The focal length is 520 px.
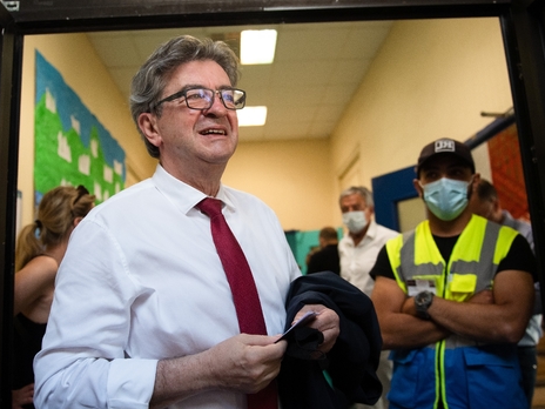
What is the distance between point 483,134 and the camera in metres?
3.01

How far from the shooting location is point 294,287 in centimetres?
121

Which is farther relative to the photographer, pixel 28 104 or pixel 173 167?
pixel 28 104

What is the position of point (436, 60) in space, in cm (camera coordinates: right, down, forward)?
(114, -100, 361)

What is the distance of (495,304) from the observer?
5.23 feet

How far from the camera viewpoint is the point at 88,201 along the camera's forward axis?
2.16 m

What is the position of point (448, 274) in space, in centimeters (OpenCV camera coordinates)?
(58, 23, 171)

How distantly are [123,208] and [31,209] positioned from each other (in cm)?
165

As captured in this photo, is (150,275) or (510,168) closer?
(150,275)

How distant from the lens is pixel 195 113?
1217mm

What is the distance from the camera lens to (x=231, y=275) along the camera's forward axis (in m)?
1.09

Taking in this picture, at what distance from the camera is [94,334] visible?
95 cm

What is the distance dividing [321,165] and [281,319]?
589cm

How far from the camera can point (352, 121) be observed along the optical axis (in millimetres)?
5681

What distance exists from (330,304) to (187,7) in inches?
32.5

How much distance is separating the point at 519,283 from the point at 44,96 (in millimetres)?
2304

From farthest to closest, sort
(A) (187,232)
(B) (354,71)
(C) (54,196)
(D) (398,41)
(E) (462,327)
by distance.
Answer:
(B) (354,71) > (D) (398,41) > (C) (54,196) > (E) (462,327) > (A) (187,232)

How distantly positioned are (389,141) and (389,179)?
2.44ft

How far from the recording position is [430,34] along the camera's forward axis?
12.0 feet

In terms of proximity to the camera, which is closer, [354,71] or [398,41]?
[398,41]

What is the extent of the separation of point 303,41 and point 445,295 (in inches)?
107

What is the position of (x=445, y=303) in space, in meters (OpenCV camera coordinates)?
(0.54, 0.31, 1.62)

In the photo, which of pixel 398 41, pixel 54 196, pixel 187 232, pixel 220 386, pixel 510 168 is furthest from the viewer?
pixel 398 41
